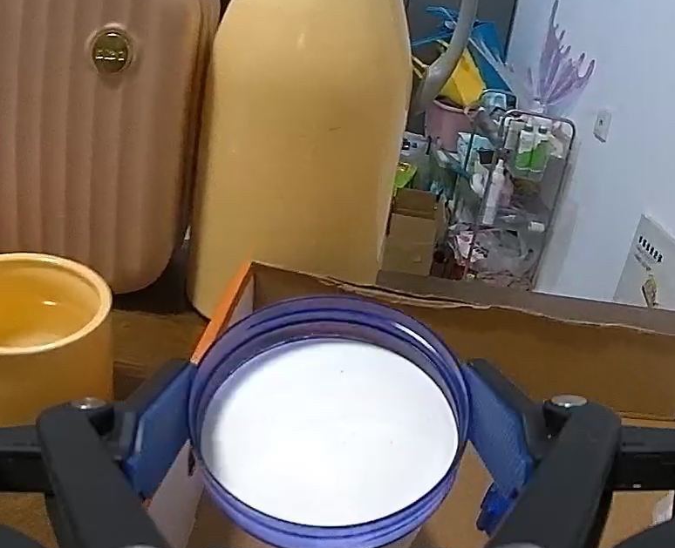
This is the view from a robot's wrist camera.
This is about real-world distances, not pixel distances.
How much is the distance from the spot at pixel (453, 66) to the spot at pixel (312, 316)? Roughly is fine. ~317 mm
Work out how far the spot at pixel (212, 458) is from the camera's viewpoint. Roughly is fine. ~140 mm
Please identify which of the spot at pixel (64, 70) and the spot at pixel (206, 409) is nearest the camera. the spot at pixel (206, 409)
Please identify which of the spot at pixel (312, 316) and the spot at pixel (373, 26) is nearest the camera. the spot at pixel (312, 316)
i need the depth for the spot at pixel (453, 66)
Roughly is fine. ~427 mm
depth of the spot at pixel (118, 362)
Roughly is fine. ~393 mm
